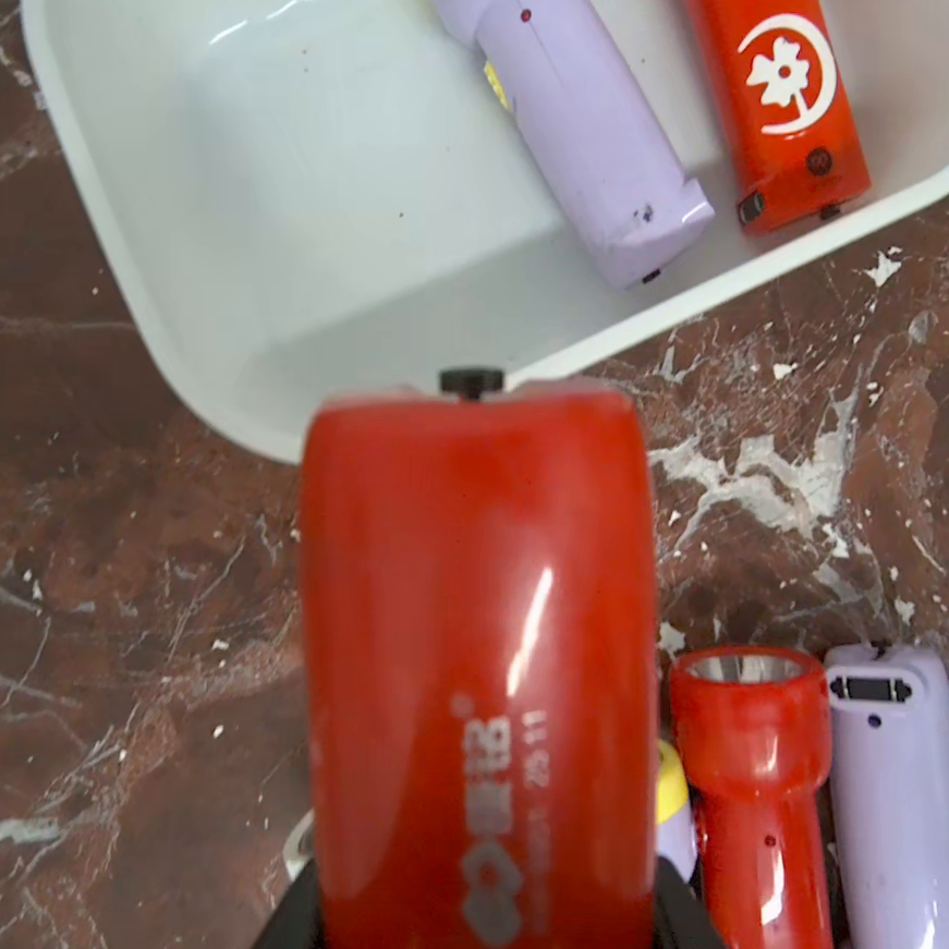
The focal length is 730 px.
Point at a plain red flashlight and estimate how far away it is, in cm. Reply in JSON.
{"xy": [469, 712], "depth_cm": 6.7}
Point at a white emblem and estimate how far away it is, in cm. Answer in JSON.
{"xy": [773, 33], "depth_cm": 22.0}
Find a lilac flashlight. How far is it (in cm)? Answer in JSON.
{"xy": [564, 89], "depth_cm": 21.7}
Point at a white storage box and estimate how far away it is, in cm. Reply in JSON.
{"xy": [85, 111], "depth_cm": 18.6}
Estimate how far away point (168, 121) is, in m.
0.24
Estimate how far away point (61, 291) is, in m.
0.24
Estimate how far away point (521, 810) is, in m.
0.07
